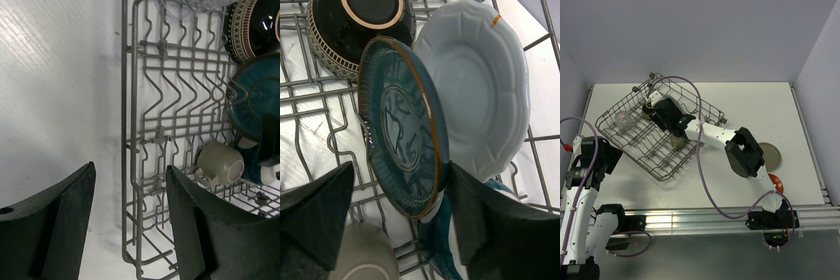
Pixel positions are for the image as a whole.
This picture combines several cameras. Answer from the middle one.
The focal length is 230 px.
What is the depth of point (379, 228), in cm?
22.3
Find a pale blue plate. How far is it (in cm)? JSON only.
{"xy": [478, 87], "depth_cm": 17.8}
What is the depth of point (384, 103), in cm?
19.9
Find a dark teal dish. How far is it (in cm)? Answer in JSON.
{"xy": [403, 146], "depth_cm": 18.9}
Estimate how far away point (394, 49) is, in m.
0.146
